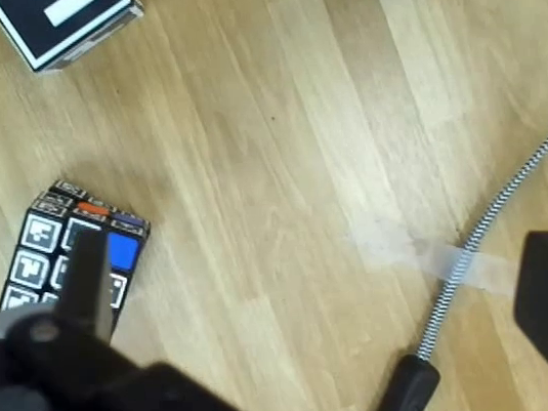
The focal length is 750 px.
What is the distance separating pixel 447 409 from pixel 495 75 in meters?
0.18

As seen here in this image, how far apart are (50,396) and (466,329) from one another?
1.130 ft

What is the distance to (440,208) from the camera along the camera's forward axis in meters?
0.40

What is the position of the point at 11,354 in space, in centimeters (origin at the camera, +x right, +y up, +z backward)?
(-3.9, -2.2, -10.9)

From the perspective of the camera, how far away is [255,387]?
1.353 feet

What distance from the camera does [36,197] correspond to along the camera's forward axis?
38.5 cm

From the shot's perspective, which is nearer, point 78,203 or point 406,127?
point 78,203

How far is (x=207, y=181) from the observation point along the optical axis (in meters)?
0.39

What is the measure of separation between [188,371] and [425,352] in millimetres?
125

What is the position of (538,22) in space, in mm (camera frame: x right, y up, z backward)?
(130, 92, -391)

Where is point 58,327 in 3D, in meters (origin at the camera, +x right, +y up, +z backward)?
(-0.033, -0.019, -0.114)

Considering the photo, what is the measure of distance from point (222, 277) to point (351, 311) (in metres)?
0.07

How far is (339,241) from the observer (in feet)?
1.32

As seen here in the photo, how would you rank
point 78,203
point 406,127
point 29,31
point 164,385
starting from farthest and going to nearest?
point 406,127 > point 78,203 > point 29,31 > point 164,385

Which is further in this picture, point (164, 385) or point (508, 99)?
point (508, 99)

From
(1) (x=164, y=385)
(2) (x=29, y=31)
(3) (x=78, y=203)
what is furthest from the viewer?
(3) (x=78, y=203)

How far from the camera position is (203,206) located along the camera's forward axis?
0.39 m

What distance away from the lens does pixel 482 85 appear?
394 mm

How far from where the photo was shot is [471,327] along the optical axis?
41.9cm

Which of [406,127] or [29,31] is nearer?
[29,31]

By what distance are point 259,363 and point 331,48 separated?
170mm

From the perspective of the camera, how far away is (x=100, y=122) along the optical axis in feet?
1.25

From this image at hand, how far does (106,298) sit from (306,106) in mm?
269
